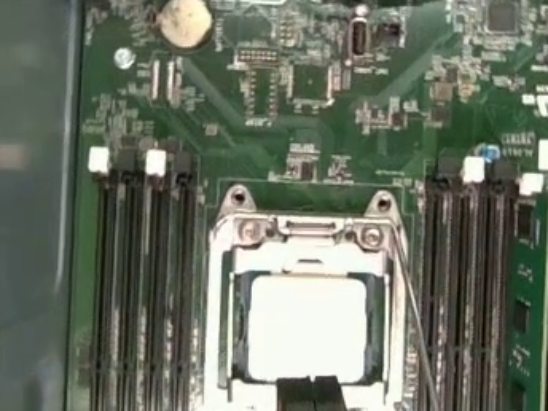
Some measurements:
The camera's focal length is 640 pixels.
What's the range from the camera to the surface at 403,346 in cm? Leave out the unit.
24.5
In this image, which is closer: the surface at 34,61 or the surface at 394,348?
surface at 34,61
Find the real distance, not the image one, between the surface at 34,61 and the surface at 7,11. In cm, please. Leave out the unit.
2.5
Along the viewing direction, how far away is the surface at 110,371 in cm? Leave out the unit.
24.6
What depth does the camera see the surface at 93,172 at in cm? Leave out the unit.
22.7
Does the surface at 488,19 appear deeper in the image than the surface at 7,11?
Yes
